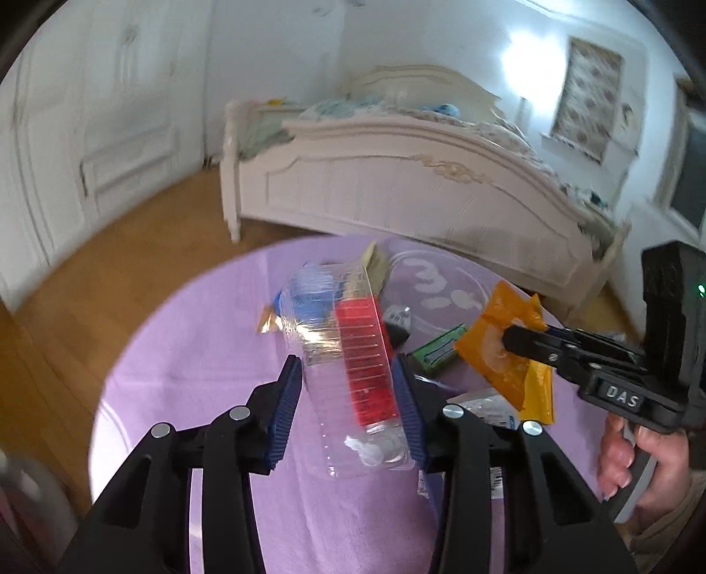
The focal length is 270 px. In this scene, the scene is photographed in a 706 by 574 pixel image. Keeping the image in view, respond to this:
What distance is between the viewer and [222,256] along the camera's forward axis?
4.036 ft

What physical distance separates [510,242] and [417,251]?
87.5 cm

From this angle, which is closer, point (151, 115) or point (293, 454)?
point (293, 454)

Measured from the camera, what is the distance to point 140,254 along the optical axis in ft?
3.804

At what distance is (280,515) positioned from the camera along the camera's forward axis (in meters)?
0.136

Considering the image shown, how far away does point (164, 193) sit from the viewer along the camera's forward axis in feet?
5.719

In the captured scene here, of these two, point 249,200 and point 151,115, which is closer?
point 249,200

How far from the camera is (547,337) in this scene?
0.427 feet

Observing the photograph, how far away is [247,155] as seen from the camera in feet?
3.342

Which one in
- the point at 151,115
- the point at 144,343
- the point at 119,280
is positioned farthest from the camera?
the point at 151,115

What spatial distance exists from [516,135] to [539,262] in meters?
1.295

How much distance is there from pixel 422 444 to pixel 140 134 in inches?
91.87

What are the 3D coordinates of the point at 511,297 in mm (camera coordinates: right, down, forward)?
(115, 1, 167)

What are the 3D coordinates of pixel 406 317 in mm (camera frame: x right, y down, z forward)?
(64, 24, 287)

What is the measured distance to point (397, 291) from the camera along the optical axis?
0.323 metres

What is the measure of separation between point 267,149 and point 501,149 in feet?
2.989

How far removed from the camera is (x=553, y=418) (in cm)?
20.4

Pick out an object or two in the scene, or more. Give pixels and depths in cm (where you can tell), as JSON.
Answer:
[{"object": "round purple mat", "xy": [190, 362], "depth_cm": 21.1}, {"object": "clear plastic bottle", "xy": [353, 336]}]
